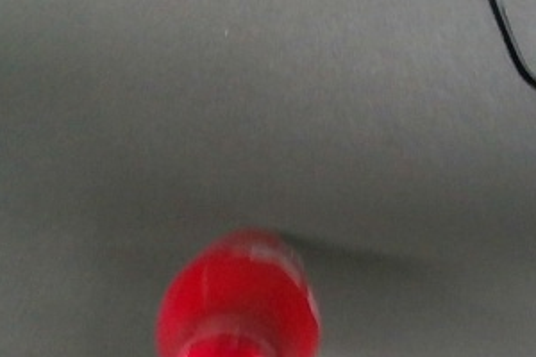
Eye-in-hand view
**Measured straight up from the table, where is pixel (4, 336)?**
About 0.0 centimetres.

